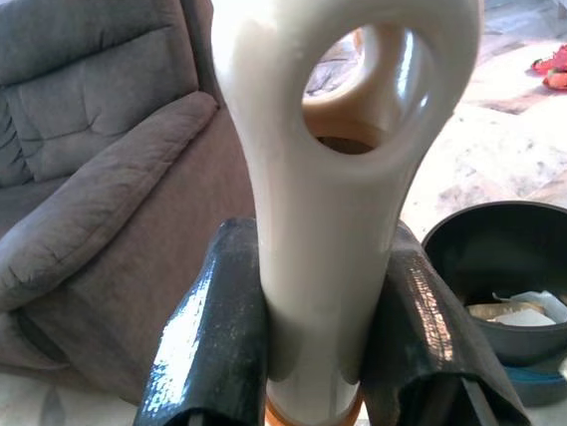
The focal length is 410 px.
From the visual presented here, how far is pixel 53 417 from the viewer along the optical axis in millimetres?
1110

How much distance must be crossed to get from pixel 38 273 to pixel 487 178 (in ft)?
4.079

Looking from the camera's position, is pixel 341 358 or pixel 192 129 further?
pixel 192 129

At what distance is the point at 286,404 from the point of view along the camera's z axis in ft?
0.278

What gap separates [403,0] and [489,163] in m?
1.452

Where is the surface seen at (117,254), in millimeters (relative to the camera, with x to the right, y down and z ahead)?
(-330, 83, 804)

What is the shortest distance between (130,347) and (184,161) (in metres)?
0.439

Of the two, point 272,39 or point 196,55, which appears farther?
point 196,55

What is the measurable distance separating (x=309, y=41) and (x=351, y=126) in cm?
1.6

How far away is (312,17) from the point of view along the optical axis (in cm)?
6.5

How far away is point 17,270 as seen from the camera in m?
0.686

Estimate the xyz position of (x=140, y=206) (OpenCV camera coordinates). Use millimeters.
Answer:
(-305, -15, 862)

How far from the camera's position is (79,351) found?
875 mm

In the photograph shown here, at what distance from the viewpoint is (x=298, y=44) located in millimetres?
68

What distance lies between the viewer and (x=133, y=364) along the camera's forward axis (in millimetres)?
860

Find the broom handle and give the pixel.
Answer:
[342,171]

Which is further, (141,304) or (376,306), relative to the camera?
(141,304)

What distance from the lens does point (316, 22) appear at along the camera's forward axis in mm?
66
